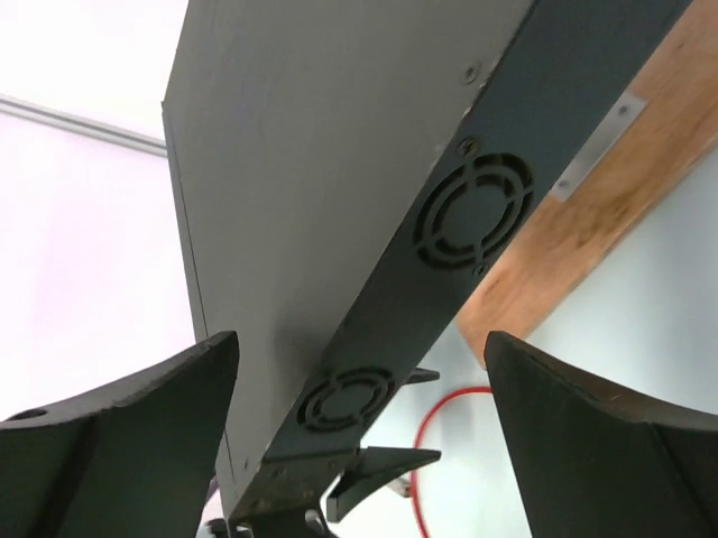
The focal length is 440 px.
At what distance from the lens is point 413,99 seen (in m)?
0.112

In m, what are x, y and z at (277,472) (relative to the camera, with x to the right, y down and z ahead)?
(-0.034, 0.079, 0.172)

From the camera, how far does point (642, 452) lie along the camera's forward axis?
67mm

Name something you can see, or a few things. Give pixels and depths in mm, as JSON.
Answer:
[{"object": "grey metal strip", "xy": [598, 146], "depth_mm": 369}]

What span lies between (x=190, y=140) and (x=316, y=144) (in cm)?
22.0

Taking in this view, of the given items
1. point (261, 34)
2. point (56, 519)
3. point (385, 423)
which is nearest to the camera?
point (56, 519)

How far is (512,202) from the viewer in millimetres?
121

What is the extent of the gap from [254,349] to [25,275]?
35.42 inches

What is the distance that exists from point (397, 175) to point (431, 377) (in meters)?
0.311

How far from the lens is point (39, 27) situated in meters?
0.733

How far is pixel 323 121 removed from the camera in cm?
15.3

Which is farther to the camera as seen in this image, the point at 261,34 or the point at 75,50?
the point at 75,50

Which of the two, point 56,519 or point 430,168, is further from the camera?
point 430,168

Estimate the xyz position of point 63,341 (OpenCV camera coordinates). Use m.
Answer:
(-0.596, 0.138, 0.859)

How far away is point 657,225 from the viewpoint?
0.329 m

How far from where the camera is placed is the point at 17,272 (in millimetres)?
832

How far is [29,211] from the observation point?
2.804 feet

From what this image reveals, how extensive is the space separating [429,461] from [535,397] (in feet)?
1.043
